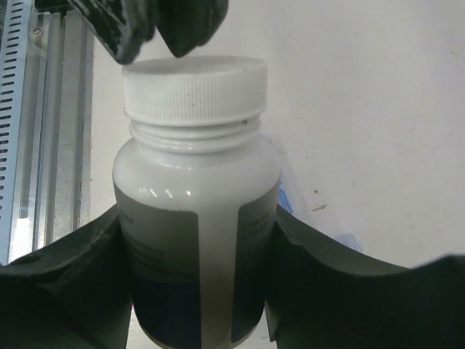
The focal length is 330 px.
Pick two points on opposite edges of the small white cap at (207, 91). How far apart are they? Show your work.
True size ~ 3.7 cm
Edge pixels: (123, 91), (265, 91)
Apparent size = 265 - 123 = 142 px
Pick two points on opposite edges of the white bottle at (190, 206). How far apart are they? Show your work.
True size ~ 4.7 cm
Edge pixels: (118, 206), (275, 206)
Apparent size = 275 - 118 = 157 px
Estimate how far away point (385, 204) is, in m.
0.306
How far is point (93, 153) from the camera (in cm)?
35.5
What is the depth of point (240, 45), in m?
0.370
